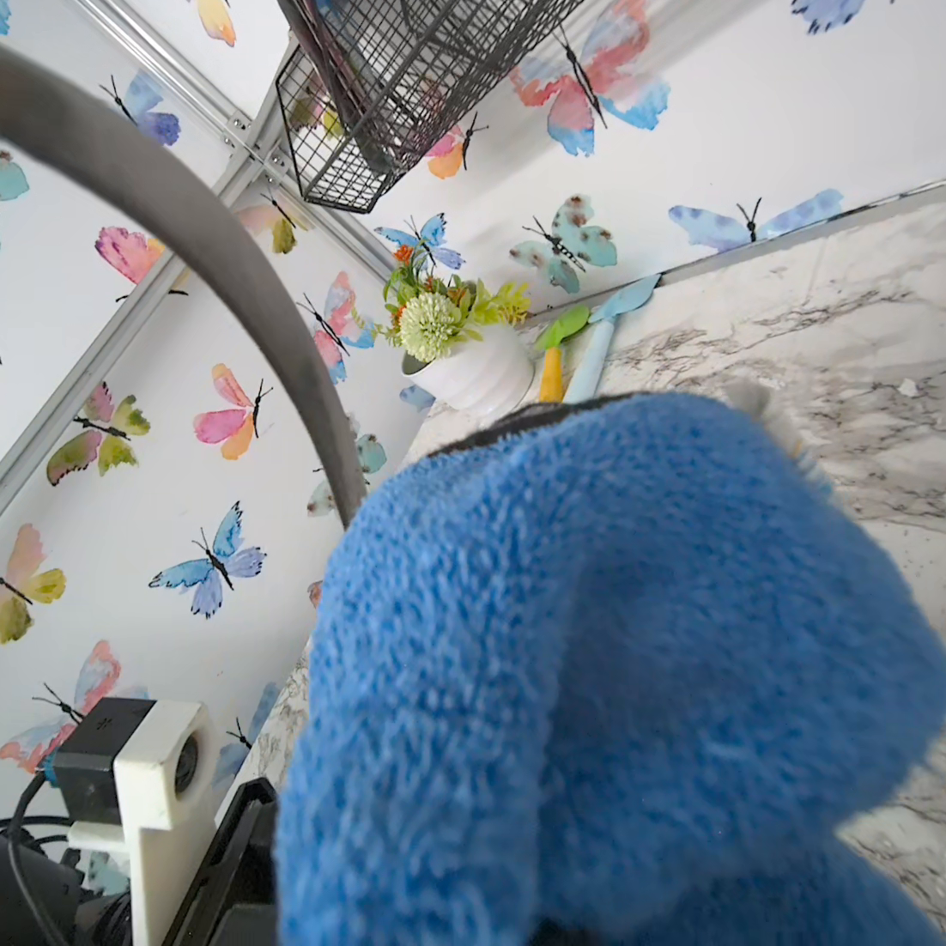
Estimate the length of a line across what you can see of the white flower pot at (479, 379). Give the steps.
True span ≈ 10.7 cm
Opposite edges: (443, 402), (524, 349)
Apparent span = √((524 − 443)² + (402 − 349)²) = 97 px
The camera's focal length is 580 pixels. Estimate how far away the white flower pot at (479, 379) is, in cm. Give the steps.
Depth = focal length × true span ÷ apparent span = 580 × 10.7 ÷ 97 = 64.0 cm
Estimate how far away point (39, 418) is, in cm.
62.7
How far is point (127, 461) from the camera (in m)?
0.719
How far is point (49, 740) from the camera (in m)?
0.664
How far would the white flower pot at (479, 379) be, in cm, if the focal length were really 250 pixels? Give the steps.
Depth = focal length × true span ÷ apparent span = 250 × 10.7 ÷ 97 = 27.6 cm
